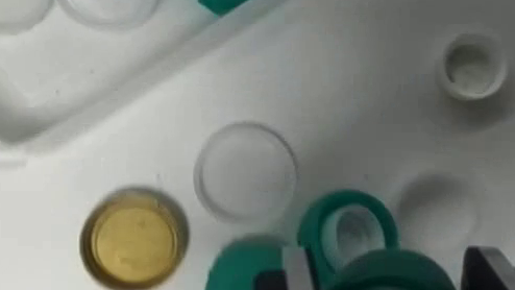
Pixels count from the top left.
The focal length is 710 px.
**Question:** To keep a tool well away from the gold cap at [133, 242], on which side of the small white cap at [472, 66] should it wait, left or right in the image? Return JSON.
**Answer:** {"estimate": "right"}

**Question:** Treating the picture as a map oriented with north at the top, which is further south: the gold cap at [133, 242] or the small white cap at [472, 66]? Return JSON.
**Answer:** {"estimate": "the gold cap"}

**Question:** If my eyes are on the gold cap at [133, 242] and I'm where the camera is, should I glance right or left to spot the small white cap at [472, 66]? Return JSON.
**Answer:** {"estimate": "right"}

